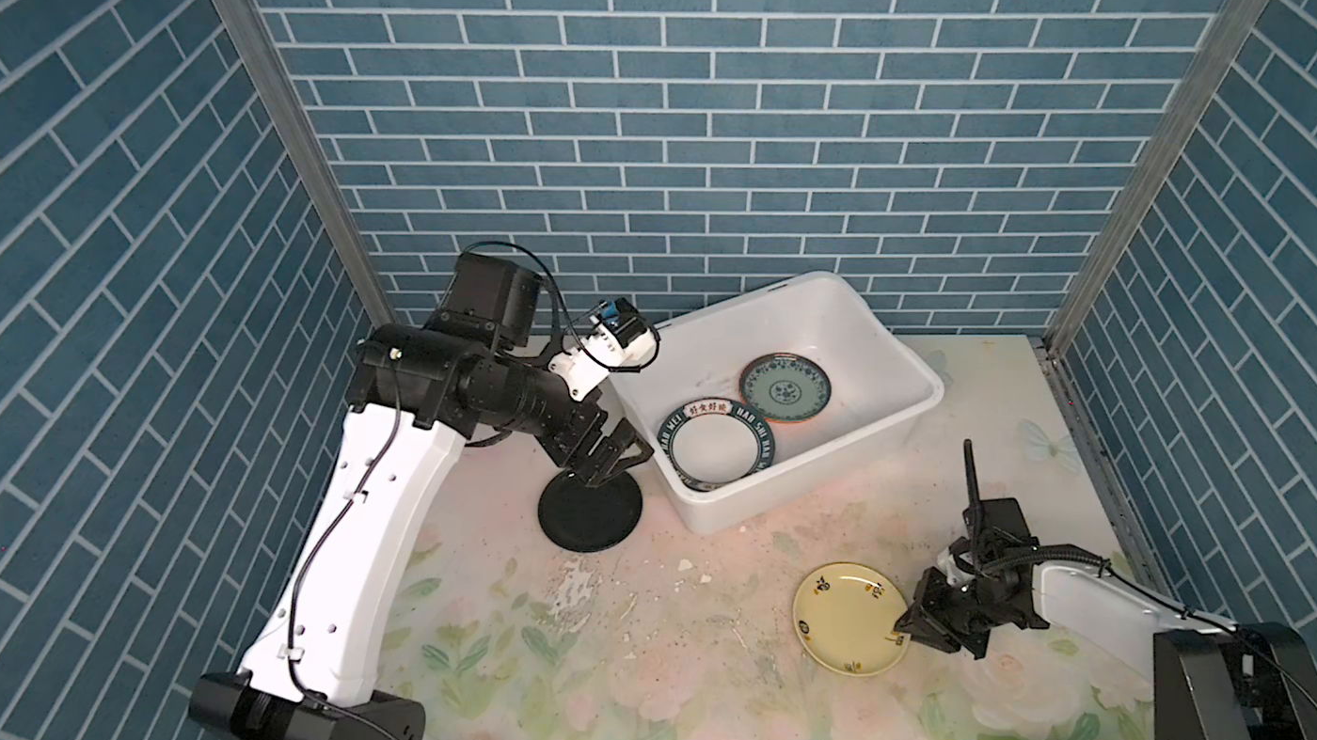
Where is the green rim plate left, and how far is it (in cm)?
(712, 445), 106.8 cm
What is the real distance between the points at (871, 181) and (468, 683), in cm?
88.4
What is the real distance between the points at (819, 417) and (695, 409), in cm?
19.9
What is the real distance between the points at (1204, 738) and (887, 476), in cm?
63.1
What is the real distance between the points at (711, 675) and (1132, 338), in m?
0.82
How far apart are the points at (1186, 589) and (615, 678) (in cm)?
78.5
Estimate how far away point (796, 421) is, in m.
1.10
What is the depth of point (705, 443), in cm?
106.9
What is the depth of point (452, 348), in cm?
45.9
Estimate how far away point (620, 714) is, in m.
0.84
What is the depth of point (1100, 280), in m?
1.16
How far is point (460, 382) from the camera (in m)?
0.46
